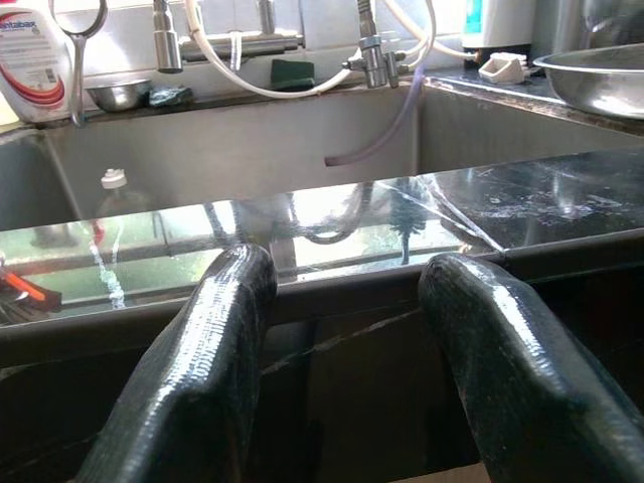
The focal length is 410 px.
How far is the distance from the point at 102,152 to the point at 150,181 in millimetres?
73

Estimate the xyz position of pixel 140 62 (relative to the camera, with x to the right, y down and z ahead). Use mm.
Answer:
(-264, -251, 572)

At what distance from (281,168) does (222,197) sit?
0.326 ft

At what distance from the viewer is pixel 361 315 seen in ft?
0.396

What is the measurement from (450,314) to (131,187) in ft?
1.791

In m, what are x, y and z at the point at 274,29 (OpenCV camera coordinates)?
(-0.069, -0.283, 0.543)

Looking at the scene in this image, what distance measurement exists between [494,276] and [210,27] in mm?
599

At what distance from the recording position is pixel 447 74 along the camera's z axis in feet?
1.746

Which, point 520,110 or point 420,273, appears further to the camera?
point 520,110

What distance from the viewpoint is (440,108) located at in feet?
1.673

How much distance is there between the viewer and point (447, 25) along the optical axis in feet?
1.892

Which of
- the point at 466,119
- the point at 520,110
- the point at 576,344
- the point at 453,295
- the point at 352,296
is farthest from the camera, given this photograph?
the point at 466,119

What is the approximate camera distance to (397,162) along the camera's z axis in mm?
618

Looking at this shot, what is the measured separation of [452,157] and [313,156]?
205 mm

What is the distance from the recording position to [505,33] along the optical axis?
0.493 meters

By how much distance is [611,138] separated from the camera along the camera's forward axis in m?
0.259

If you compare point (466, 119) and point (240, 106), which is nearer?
point (466, 119)

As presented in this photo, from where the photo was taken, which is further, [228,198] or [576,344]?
[228,198]

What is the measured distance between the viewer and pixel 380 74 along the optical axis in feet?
1.468

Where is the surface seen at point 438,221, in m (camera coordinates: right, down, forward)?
(0.040, -0.006, 0.144)

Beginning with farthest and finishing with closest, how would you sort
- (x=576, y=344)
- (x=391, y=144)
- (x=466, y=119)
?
(x=391, y=144), (x=466, y=119), (x=576, y=344)

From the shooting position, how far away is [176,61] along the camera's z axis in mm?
381

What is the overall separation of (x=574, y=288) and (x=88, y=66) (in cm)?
64.9
